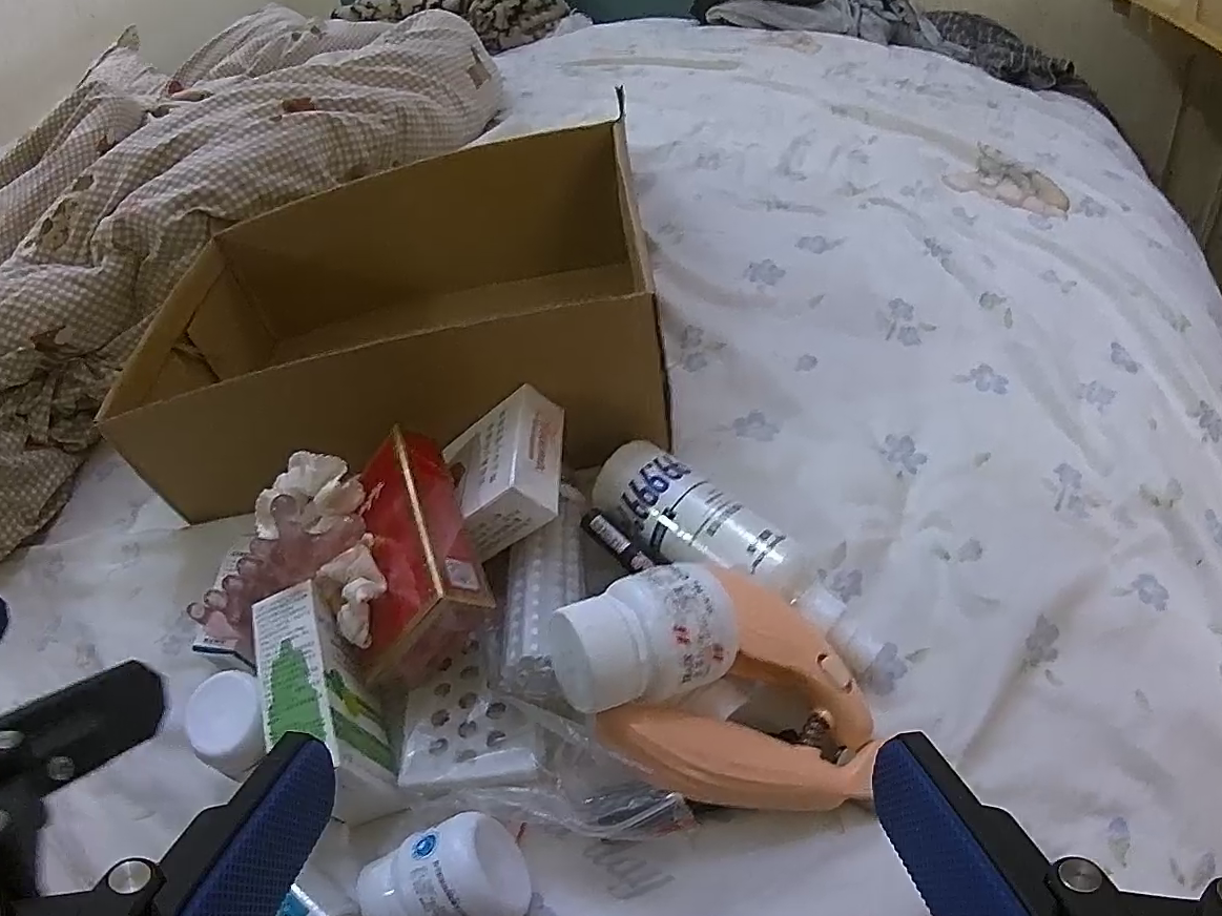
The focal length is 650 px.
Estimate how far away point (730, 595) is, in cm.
20.1
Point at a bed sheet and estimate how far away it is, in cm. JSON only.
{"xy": [994, 400], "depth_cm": 28.7}
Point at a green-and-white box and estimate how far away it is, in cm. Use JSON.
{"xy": [306, 666], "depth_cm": 20.3}
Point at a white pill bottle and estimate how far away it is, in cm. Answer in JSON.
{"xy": [674, 509], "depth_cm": 25.1}
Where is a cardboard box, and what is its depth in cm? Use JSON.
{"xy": [405, 296], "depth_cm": 42.1}
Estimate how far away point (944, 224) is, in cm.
37.5
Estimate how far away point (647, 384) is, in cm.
25.9
